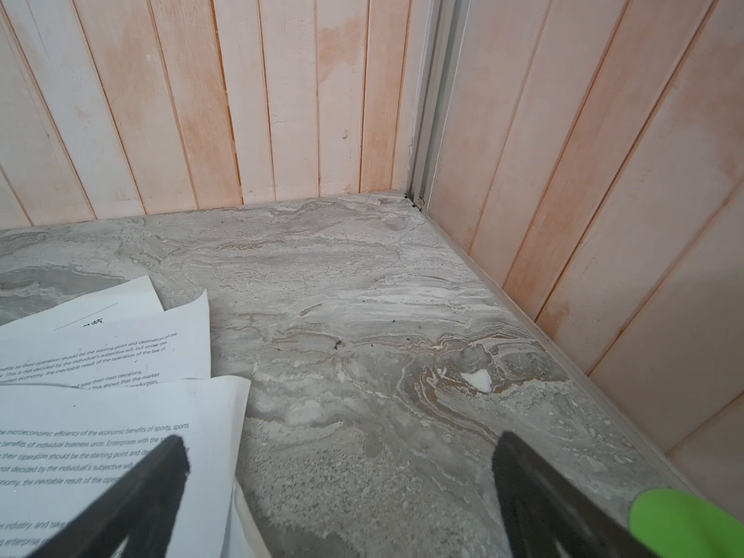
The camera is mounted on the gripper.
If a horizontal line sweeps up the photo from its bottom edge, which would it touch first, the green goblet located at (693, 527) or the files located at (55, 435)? the green goblet
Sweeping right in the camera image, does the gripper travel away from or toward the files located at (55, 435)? away from
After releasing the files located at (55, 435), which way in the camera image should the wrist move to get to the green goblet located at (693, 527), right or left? right
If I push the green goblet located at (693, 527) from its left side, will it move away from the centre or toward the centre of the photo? away from the centre
